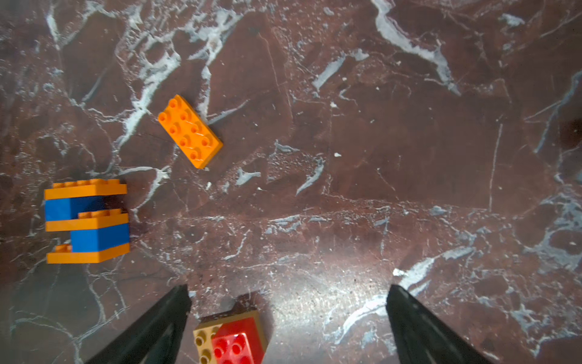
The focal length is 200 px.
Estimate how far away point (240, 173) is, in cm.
19.4
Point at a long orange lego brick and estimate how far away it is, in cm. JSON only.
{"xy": [192, 135], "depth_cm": 19.3}
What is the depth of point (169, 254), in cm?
20.8
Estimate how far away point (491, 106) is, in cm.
15.3
